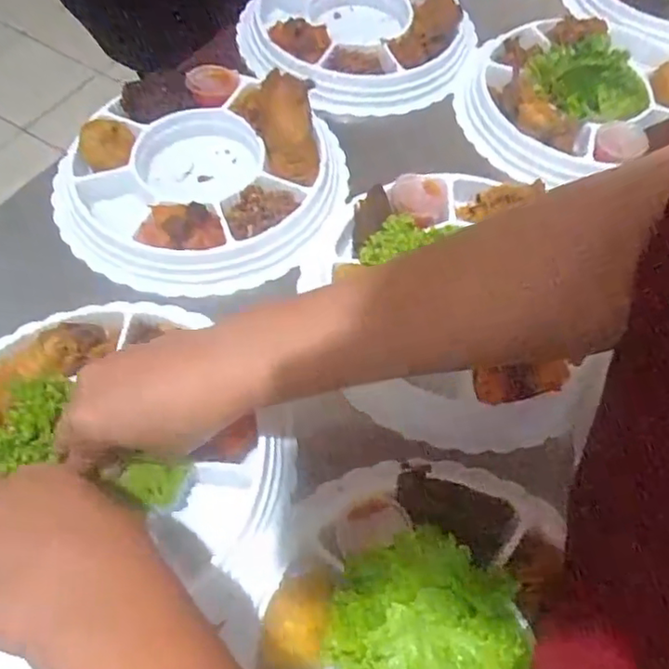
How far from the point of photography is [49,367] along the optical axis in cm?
36.9

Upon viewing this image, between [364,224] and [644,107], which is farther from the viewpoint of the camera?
[644,107]

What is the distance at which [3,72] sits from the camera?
1520 millimetres

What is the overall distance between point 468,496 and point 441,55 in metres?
0.417

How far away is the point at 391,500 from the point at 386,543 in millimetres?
26

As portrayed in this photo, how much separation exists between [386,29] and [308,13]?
8.8 cm

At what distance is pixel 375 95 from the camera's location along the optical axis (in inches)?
22.05

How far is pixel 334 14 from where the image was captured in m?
0.642

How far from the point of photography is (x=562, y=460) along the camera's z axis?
1.286 ft

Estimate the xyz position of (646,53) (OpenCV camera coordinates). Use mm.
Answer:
(296, -267, 577)

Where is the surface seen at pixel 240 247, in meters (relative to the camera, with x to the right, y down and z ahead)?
(-0.068, -0.063, 0.440)

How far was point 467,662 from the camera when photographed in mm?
307

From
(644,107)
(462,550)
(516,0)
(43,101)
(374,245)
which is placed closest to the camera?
(462,550)

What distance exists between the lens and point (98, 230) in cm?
44.2

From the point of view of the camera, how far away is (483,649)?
30.7 centimetres

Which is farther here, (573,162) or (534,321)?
(573,162)

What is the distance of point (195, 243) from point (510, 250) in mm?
241

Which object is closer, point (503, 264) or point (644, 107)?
point (503, 264)

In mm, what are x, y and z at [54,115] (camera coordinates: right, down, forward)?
(-753, -588, 1635)

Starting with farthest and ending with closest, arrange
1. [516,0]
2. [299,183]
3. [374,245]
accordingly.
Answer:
[516,0] > [299,183] > [374,245]

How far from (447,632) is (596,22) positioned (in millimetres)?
571

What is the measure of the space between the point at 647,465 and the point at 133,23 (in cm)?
76.2

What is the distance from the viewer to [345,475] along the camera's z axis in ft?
1.238
